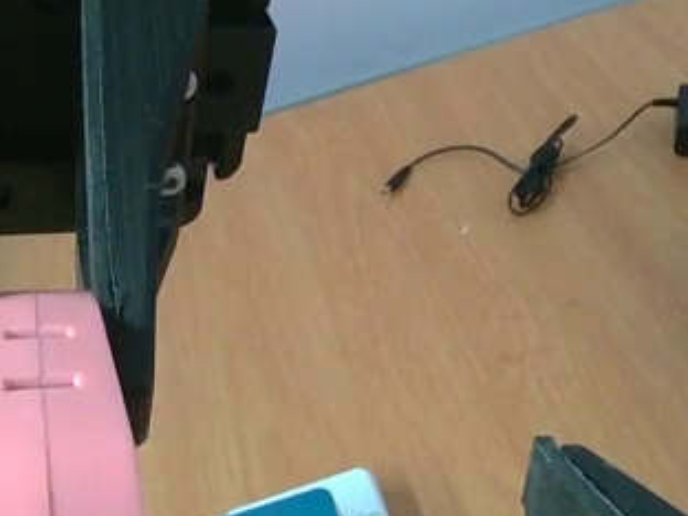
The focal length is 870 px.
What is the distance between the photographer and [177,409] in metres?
0.522

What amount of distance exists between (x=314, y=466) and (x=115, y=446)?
1.348 ft

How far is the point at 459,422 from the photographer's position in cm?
48.5

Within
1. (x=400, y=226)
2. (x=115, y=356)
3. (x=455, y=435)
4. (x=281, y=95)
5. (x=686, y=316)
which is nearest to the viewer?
(x=115, y=356)

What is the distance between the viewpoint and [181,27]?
0.135 m

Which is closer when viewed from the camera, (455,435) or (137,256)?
(137,256)

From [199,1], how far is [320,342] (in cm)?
41.2

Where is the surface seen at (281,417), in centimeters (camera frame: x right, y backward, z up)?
(-3.7, -50.5, -9.1)

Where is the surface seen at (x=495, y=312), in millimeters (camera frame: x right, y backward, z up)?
(88, -535, -31)

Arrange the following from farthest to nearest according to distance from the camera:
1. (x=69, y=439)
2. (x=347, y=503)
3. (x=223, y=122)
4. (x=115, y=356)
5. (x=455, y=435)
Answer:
1. (x=455, y=435)
2. (x=347, y=503)
3. (x=223, y=122)
4. (x=115, y=356)
5. (x=69, y=439)

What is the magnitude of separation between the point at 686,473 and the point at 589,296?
120 millimetres

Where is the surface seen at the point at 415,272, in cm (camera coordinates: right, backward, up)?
(4.5, -56.9, -0.8)

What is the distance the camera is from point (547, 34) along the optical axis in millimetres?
739

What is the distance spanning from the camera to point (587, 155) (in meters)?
0.620

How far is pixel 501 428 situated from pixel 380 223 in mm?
181

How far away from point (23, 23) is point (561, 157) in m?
0.521

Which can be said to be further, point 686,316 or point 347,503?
point 686,316

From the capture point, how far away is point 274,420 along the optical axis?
0.504m

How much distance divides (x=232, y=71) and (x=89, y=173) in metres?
0.063

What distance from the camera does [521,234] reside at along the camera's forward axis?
577mm

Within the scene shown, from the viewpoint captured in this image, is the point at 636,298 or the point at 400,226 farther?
the point at 400,226

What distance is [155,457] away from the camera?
49.9cm

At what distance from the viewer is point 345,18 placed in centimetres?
77.4
